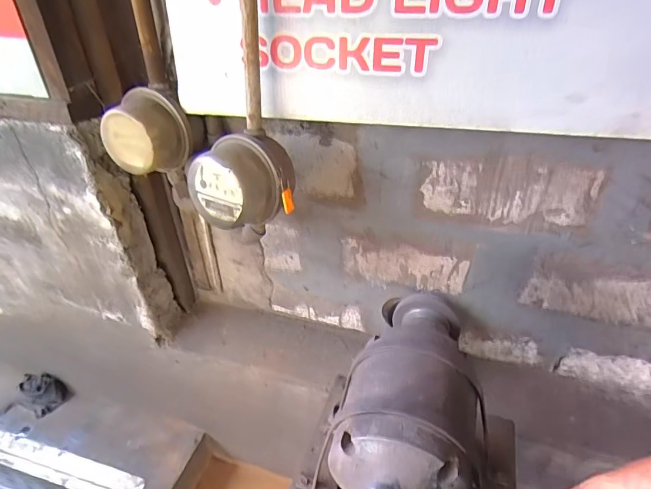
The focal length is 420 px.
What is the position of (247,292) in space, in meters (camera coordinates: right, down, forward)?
(-0.222, 0.135, 1.200)

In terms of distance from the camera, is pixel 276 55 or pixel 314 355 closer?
pixel 276 55

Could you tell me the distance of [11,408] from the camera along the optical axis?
144.2 centimetres

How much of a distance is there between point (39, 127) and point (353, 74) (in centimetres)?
64.9

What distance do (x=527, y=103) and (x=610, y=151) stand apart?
17.1 centimetres

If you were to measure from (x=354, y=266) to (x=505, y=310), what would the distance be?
0.369 meters

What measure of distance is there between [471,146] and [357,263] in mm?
400

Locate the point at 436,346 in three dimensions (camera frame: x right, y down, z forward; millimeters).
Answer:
(140, 128, 534)

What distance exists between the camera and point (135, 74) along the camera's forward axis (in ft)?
3.161

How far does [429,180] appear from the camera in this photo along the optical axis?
0.884 meters

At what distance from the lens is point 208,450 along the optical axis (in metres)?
1.398

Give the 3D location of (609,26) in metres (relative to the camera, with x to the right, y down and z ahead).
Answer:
(0.416, -0.319, 0.620)

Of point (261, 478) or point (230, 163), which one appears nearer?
point (230, 163)

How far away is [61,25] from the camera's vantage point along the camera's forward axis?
31.99 inches

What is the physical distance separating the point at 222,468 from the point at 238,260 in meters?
0.733

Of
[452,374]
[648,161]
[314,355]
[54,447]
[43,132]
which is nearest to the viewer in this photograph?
[452,374]

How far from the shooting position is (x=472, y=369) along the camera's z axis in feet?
3.440

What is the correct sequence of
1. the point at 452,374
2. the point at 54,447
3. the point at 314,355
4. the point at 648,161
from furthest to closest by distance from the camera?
the point at 54,447, the point at 314,355, the point at 648,161, the point at 452,374

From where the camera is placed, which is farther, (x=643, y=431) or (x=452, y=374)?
(x=643, y=431)

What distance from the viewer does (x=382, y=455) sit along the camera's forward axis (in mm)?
434

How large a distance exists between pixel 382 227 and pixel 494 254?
24.9 cm

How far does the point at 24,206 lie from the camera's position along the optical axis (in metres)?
1.022

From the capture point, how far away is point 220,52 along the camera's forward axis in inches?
30.50
